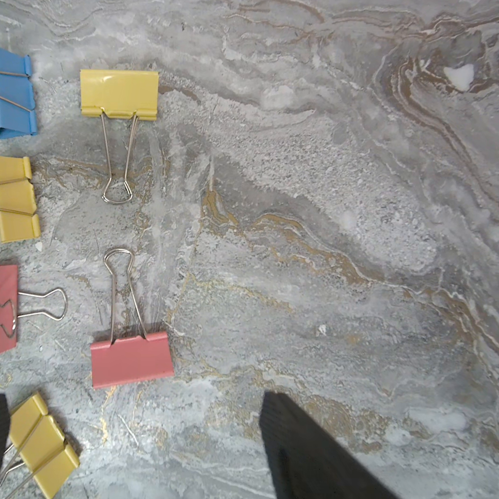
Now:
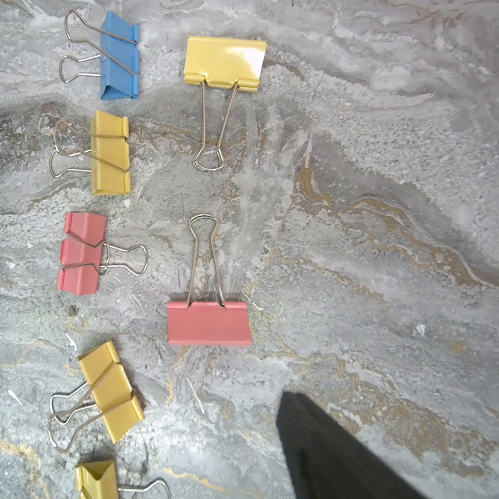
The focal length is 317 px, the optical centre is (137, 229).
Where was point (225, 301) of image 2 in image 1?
[147, 334]
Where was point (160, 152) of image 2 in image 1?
[68, 189]
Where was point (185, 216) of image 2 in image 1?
[100, 252]
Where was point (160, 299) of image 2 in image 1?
[84, 340]
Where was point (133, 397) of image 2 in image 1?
[66, 446]
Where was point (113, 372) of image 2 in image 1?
[42, 426]
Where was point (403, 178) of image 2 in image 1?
[296, 191]
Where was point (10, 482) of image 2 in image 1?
out of view
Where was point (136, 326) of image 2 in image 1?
[63, 372]
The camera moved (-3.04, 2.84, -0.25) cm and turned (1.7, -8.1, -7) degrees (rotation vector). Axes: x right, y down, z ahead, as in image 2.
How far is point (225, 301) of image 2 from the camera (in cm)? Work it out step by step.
In image 1: (147, 334)
Lens distortion: small, but non-square pixels can throw off triangulation
Depth by eye ≈ 20.6 cm
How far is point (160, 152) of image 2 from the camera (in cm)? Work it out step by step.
In image 1: (68, 189)
Lens distortion: small, but non-square pixels can throw off triangulation
Depth by eye ≈ 22.7 cm
